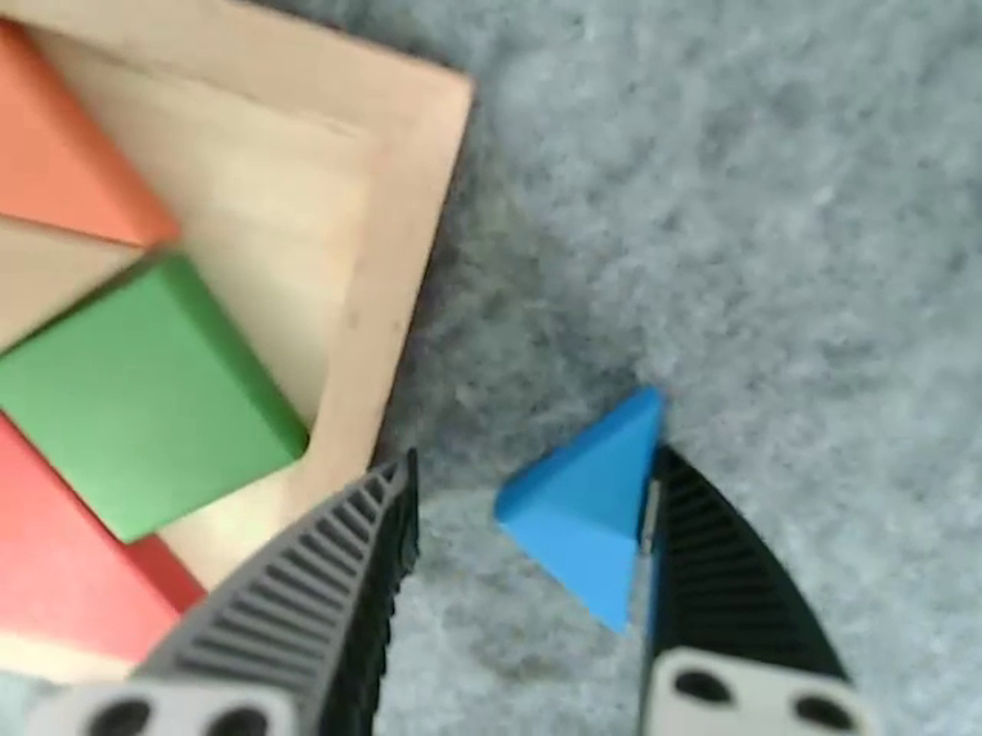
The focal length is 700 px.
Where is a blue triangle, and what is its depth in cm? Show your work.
Position in the image: (583, 499)
Opposite edges: (504, 487), (641, 510)
Apparent span = √((641 - 504)² + (510 - 487)²) = 139 px
Actual span ≈ 2.3 cm
Distance = focal length × actual span / apparent span = 700 × 2.3 / 139 = 11.6 cm
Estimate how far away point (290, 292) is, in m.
0.101
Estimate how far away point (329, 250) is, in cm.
9.8
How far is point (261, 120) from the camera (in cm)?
8.9
